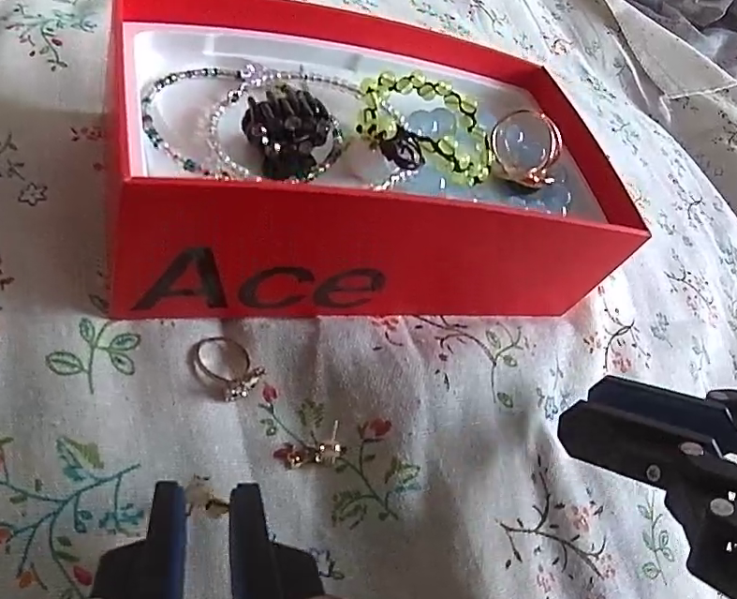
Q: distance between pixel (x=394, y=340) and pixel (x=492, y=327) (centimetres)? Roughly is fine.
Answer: It comes to 4 centimetres.
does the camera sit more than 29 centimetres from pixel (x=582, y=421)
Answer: no
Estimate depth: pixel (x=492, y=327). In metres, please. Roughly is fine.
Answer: Somewhere near 0.21 metres.
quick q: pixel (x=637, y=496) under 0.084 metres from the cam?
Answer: no
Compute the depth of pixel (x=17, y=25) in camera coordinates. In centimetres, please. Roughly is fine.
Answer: Somewhere near 19 centimetres.
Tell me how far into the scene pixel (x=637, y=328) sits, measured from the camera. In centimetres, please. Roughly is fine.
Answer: Close to 27 centimetres.
